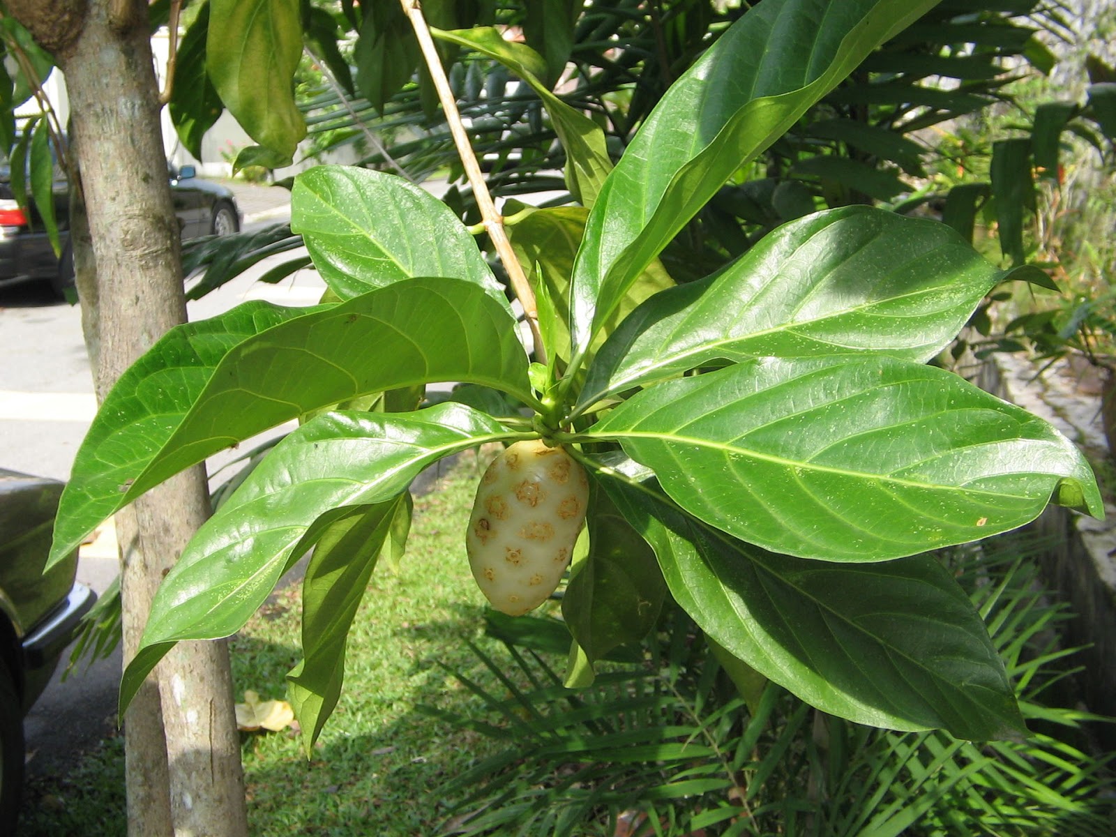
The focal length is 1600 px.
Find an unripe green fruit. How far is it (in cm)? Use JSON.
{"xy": [526, 524], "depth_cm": 81.7}
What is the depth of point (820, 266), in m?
0.835
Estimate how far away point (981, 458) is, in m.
0.671
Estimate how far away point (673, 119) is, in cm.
87.3
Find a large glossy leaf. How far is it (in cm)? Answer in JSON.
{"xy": [848, 455], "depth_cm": 69.2}
